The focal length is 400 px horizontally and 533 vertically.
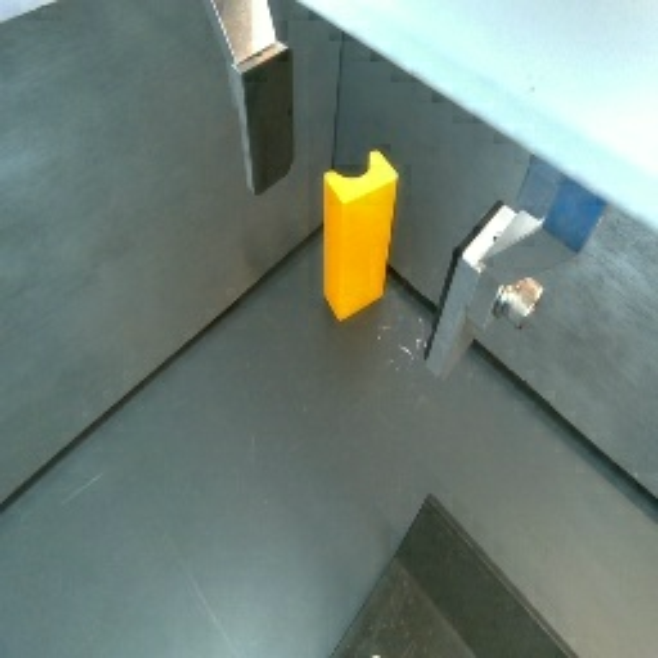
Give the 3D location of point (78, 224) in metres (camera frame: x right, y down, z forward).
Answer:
(-0.181, -0.060, 0.297)

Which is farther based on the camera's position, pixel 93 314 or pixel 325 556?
pixel 93 314

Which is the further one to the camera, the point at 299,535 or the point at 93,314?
the point at 93,314

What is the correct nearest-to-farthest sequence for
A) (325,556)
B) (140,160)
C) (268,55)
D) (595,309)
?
1. (268,55)
2. (325,556)
3. (595,309)
4. (140,160)

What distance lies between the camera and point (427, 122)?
36.2 cm

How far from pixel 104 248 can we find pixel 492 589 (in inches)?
12.54

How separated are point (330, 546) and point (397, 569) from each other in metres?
0.045

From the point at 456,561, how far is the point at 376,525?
2.26 inches

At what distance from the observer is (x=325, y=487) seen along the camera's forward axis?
0.291 m

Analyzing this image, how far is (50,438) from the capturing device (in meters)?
0.294

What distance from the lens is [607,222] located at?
29.1 centimetres

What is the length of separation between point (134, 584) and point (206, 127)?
0.270 metres

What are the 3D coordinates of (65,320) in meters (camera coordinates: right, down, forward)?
(-0.189, -0.007, 0.295)

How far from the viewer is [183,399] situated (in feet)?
1.064

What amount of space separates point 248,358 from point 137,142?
0.156m

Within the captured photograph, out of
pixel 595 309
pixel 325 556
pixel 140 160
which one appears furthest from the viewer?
pixel 140 160

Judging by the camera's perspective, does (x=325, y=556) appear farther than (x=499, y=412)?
No

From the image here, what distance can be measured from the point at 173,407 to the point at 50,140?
0.561 feet

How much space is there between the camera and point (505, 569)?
26.4 centimetres

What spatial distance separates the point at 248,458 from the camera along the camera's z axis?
0.989 feet

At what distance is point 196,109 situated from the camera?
338 millimetres

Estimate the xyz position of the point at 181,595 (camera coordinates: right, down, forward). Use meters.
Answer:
(-0.091, 0.128, 0.259)

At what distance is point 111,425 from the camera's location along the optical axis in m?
0.313
